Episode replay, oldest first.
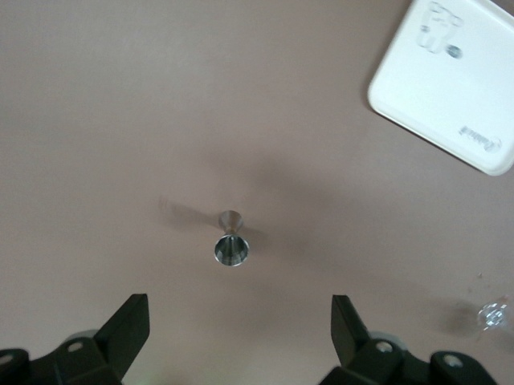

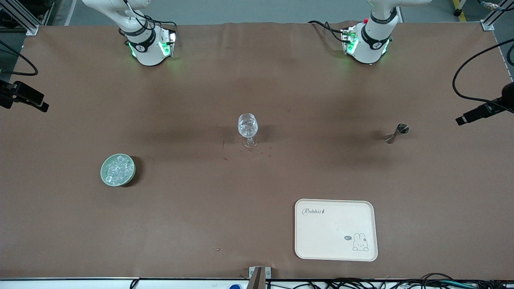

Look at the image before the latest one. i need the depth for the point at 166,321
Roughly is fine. Around 23 inches
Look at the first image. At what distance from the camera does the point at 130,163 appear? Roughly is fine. Around 19 inches
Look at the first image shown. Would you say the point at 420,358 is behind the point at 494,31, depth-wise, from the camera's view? Yes
